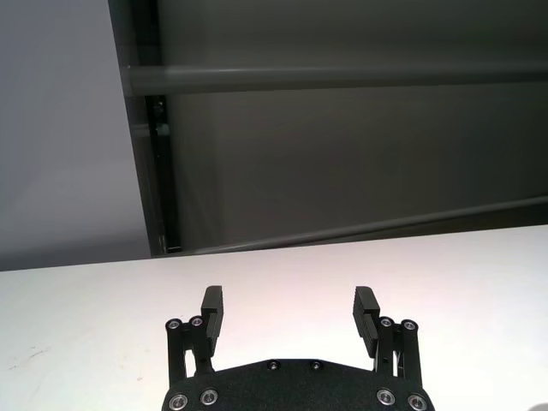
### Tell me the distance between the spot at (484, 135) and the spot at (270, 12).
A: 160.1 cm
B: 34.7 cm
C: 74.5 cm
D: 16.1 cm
C

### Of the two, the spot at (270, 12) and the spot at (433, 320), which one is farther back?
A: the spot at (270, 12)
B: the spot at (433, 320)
A

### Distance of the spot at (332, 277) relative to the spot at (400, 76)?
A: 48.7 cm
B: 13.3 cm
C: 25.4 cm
A

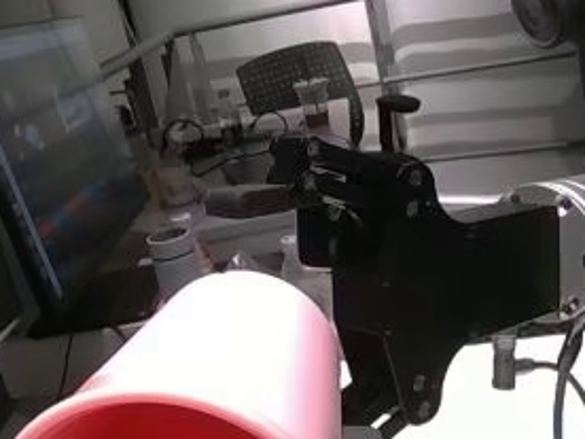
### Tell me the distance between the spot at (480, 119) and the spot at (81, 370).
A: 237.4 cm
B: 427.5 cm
A

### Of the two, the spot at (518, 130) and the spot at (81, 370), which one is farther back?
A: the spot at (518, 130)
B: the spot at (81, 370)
A

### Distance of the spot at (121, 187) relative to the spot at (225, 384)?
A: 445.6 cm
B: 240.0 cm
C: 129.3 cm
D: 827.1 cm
C

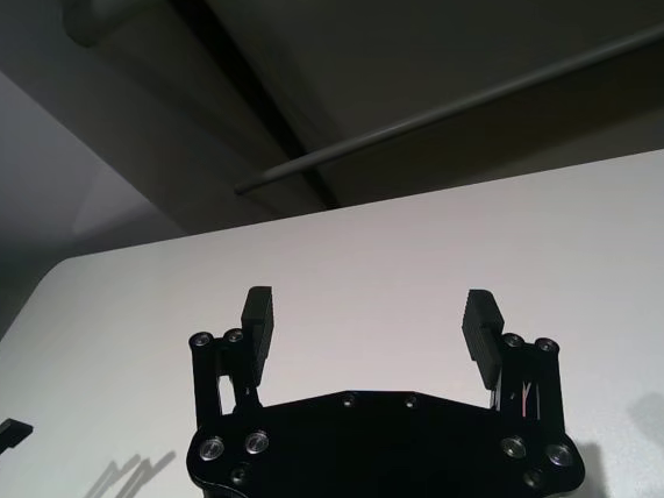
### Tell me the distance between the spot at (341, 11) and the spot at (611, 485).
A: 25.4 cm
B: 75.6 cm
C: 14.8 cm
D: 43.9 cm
B

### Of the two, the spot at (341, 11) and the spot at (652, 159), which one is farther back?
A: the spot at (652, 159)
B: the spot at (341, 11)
B

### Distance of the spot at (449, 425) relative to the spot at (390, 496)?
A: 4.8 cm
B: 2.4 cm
B

